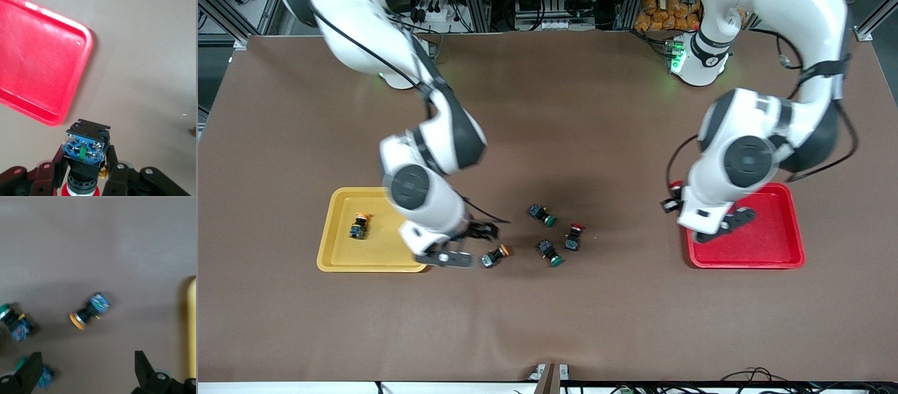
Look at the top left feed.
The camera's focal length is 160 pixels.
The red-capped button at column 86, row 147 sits 12.9 centimetres from the camera.
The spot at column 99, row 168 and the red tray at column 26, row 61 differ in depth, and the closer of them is the spot at column 99, row 168.
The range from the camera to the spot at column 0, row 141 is 49.9 centimetres.
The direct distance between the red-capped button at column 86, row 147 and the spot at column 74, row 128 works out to 2.0 centimetres.
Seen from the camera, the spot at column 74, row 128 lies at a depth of 13.8 centimetres.
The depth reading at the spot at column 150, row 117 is 39.9 centimetres.
